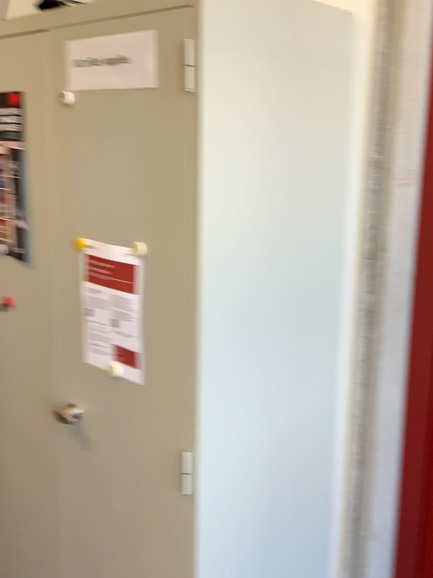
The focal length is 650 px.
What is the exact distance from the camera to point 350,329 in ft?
5.22

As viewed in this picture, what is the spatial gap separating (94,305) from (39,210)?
0.92 feet

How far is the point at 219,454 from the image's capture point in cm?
141

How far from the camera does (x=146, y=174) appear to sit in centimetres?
126

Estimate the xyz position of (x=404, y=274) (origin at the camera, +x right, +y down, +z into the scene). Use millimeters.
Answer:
(460, -35, 1570)

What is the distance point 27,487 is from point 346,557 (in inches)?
34.4

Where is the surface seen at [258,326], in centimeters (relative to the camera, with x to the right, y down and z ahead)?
(9, 8, 144)

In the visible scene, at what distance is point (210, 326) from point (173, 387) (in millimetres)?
140

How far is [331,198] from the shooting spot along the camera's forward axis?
1.54 meters

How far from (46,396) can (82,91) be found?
762 millimetres

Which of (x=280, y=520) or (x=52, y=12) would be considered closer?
(x=52, y=12)

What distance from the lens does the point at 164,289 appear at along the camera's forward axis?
1.28m

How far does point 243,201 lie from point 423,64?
0.57m

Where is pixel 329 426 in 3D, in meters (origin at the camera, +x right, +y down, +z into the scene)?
(0.30, 0.36, 1.72)

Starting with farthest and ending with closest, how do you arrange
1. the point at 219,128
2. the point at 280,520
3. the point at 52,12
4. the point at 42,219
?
1. the point at 280,520
2. the point at 42,219
3. the point at 52,12
4. the point at 219,128

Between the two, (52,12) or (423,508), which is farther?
(423,508)

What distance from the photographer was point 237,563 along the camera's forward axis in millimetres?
1535

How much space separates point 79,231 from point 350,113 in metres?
0.68

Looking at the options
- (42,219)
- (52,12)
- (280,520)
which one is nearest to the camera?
(52,12)

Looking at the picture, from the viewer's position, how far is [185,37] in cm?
113

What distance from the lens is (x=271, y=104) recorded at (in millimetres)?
1300

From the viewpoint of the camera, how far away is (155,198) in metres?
1.25
